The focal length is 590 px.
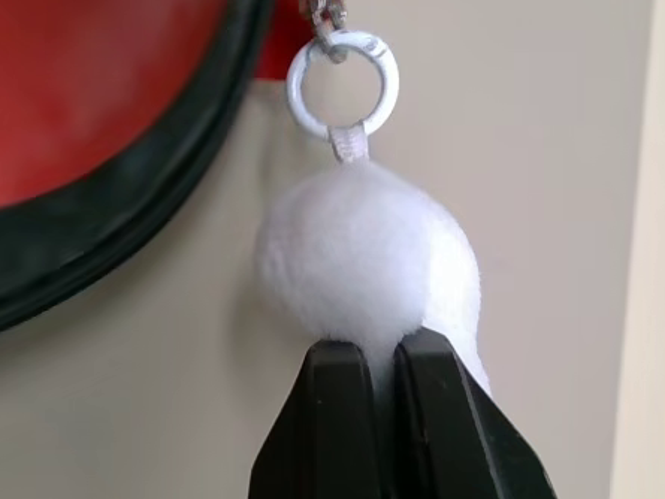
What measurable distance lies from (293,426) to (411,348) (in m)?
0.02

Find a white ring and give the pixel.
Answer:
[341,78]

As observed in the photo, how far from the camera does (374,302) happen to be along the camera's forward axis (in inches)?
3.39

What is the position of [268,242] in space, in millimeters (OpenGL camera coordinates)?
(-11, 1, -101)

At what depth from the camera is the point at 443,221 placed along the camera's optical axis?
0.10 m

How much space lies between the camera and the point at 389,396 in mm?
81

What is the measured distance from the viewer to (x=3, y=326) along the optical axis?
0.360 feet

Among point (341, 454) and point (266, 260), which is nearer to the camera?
point (341, 454)

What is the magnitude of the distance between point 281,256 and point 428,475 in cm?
4.5

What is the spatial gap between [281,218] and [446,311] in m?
0.03

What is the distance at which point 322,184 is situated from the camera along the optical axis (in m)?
0.10

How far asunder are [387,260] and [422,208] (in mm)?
15

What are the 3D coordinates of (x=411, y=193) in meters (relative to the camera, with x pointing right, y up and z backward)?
(0.014, 0.010, -0.103)

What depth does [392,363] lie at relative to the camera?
0.275 ft

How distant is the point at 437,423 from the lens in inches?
2.67

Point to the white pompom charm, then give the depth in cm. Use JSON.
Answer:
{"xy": [366, 254], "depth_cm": 8.9}

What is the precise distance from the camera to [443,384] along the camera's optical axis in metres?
0.07
